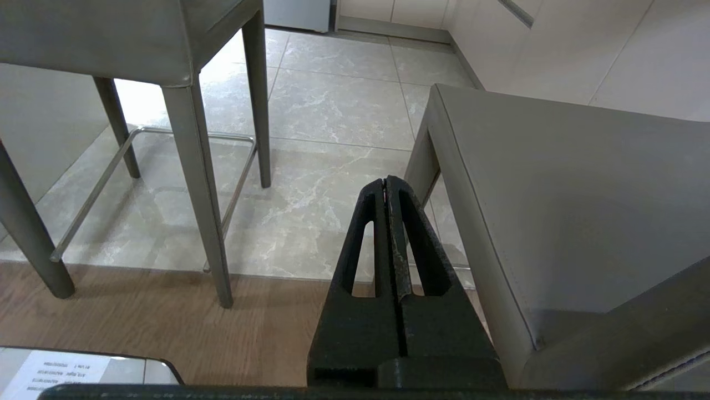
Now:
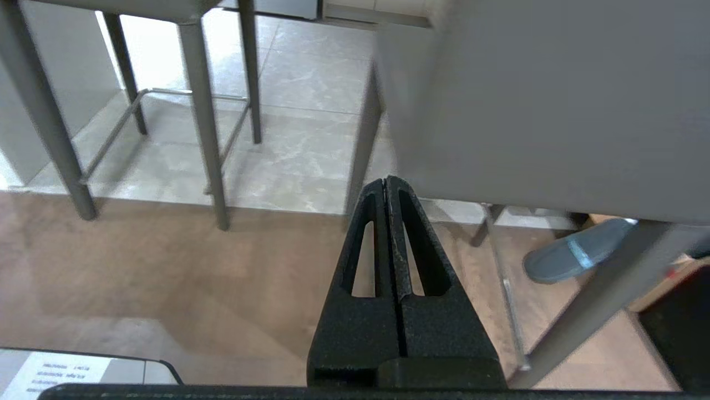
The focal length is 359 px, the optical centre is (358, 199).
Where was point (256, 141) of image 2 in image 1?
[264, 185]
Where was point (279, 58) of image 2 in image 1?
[289, 79]
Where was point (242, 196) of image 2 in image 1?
[248, 260]
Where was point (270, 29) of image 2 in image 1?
[279, 44]
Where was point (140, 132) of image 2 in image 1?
[131, 175]
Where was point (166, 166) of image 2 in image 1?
[160, 220]
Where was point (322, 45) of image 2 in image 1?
[335, 63]
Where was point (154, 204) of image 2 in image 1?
[144, 272]
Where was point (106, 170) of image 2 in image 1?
[89, 226]
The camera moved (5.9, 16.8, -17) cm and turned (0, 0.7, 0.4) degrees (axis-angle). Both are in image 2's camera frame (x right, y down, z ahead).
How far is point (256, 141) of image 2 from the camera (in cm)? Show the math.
Same point in image 1: (264, 185)
Lens distortion: small
Without the rotation = (264, 185) rotated by (0, -0.7, -0.4) degrees = (259, 186)
Disparity in y = 186 − 141 = 45 px
Pixels from centre = 186 − 199 = -13 px
Depth = (focal length × move down − pixels from centre × move ahead) ÷ disparity = (359 × 16.8 − (-13) × (-17)) ÷ 45 = (6031.2 − 221) ÷ 45 = 5810.2 ÷ 45 = 129.1 cm
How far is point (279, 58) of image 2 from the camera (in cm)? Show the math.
Same point in image 1: (289, 79)
Lens distortion: small
Without the rotation = (289, 79) rotated by (0, -0.7, -0.4) degrees = (284, 79)
Disparity in y = 79 − 58 = 21 px
Pixels from centre = 79 − 199 = -120 px
Depth = (focal length × move down − pixels from centre × move ahead) ÷ disparity = (359 × 16.8 − (-120) × (-17)) ÷ 21 = (6031.2 − 2040) ÷ 21 = 3991.2 ÷ 21 = 190.1 cm
